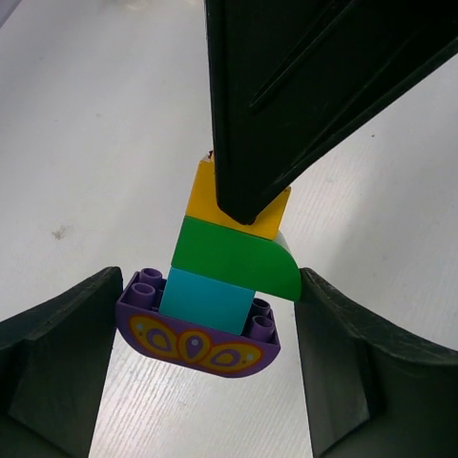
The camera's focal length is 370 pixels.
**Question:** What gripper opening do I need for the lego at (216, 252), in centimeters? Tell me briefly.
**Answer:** roughly 1.9 cm

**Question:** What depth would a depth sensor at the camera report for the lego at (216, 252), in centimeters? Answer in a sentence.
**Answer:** The depth is 12.5 cm.

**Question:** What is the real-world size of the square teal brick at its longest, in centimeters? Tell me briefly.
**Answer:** 3.1 cm, roughly.

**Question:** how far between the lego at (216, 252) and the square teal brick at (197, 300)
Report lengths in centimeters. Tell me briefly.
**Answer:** Estimated: 1.9 cm.

